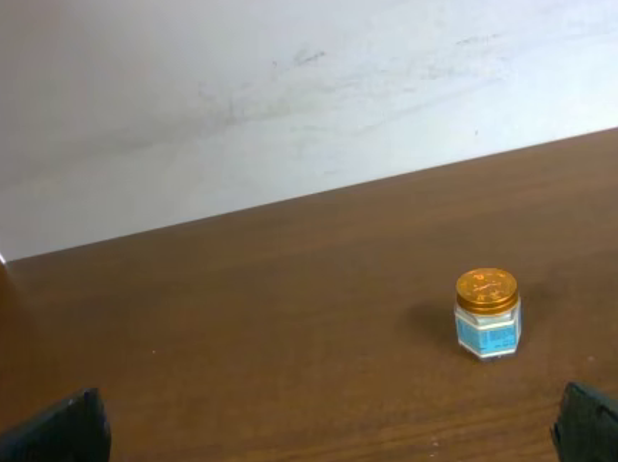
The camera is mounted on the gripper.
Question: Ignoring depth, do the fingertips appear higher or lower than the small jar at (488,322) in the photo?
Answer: lower

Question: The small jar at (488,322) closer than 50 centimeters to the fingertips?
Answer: yes

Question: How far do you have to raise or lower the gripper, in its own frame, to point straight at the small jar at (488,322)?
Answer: down 10.4 centimeters

